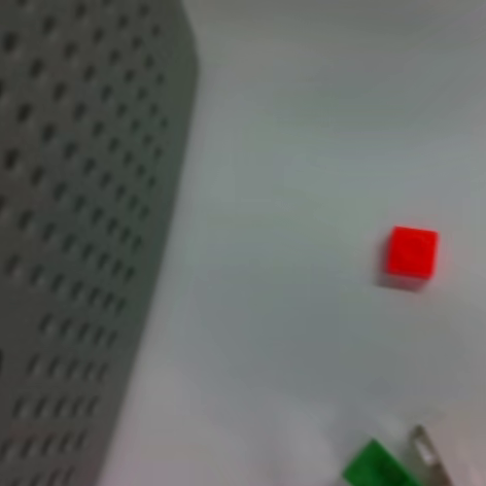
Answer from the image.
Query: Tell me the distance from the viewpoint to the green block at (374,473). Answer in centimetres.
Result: 20.2
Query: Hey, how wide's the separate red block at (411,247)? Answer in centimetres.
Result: 1.6
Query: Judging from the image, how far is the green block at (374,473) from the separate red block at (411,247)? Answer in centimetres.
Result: 7.5
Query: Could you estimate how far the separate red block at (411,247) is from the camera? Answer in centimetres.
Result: 21.6
